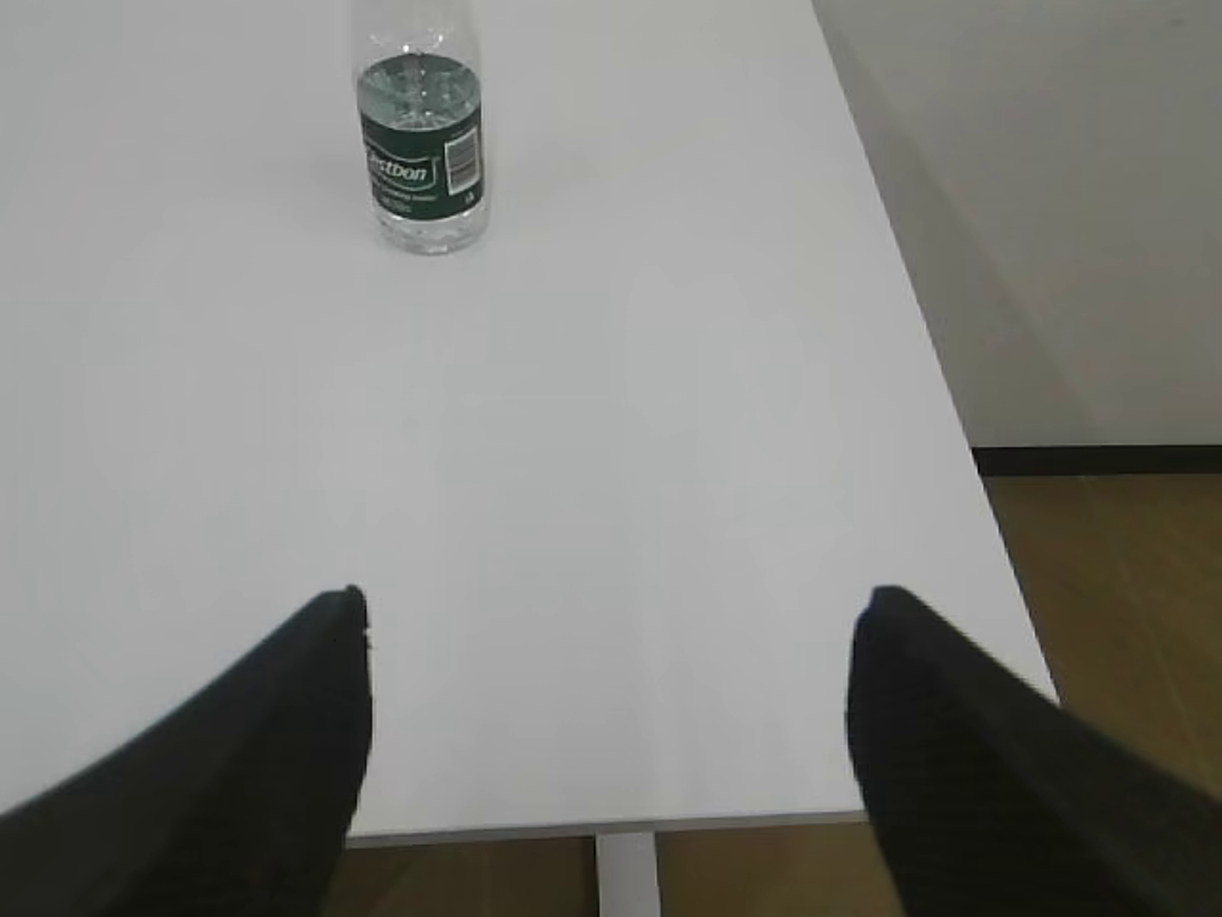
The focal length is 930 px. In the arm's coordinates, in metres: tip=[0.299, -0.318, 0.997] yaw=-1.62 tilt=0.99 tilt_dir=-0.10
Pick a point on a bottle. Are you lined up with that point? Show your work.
Bottle: pixel (422, 130)
Going straight down, the gripper lands at: (554, 863)
Error right in the picture ≈ -0.062 m
Error up in the picture ≈ 0.286 m
Picture right, in the arm's axes = (cos(yaw), sin(yaw)) = (cos(-1.62), sin(-1.62)) = (-0.049, -0.999)
Picture up, in the arm's axes = (-sin(yaw), cos(yaw)) = (0.999, -0.049)
Move = error right × picture right + error up × picture up = -0.062 × (-0.049, -0.999) + 0.286 × (0.999, -0.049) = (0.289, 0.048) m
Target = tip + move = (0.299, -0.318) + (0.289, 0.048) = (0.588, -0.270) m
Length of the move = √(0.289² + 0.048²) = 0.293 m
Lined up (within 0.02 m)? 0.293 ≥ 0.02, so no
